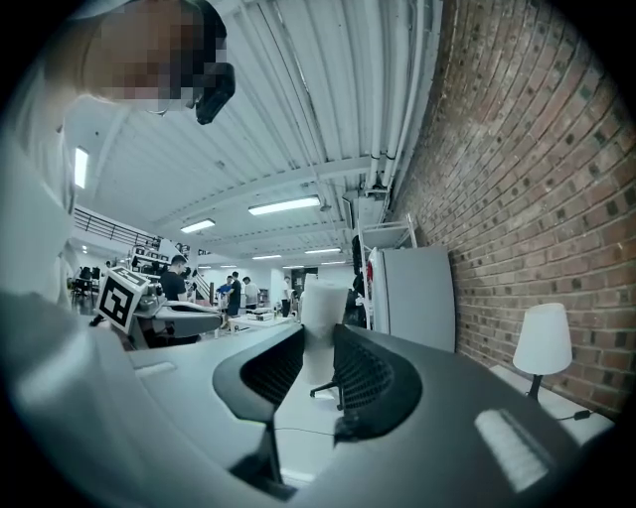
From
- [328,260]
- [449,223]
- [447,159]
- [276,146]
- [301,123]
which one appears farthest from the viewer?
[328,260]

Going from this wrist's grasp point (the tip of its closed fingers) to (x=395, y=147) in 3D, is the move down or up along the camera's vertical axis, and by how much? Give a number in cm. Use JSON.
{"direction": "up", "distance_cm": 107.8}

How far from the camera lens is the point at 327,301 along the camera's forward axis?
0.104 meters

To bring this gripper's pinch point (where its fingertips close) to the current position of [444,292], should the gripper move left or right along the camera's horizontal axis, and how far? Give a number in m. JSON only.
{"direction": "right", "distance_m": 0.868}

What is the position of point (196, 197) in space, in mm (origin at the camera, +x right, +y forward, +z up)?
(-2441, 2378, 1081)

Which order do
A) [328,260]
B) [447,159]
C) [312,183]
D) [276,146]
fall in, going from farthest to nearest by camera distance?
1. [328,260]
2. [312,183]
3. [276,146]
4. [447,159]

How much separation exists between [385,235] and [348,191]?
3.671 feet

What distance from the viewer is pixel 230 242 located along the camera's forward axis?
410.0 cm

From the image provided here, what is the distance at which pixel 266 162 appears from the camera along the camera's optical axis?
6.134 ft

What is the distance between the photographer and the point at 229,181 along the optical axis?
212.6 centimetres

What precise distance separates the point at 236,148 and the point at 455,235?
2.488m

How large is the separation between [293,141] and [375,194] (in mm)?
1354

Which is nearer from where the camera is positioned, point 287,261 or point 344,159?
point 344,159

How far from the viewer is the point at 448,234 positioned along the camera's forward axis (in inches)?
36.46

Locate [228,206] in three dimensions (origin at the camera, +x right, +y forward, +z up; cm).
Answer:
(-190.7, 277.3, 95.1)

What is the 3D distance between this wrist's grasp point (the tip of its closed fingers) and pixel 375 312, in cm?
132.2

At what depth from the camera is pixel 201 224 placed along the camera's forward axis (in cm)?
275.9

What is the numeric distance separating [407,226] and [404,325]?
110.8 cm

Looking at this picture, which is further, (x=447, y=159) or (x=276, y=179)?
(x=276, y=179)

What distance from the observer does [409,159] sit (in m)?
1.325

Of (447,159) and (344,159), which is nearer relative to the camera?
(447,159)

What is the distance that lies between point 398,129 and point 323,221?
283.3cm

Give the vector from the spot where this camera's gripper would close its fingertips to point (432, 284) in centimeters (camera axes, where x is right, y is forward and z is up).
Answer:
(78.1, 76.5, -16.6)

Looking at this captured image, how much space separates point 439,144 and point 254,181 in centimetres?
241.3

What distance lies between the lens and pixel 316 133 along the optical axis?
4.812 ft

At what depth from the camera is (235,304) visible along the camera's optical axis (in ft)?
10.782

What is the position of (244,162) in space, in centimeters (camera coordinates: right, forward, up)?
(-105.8, 181.0, 128.2)
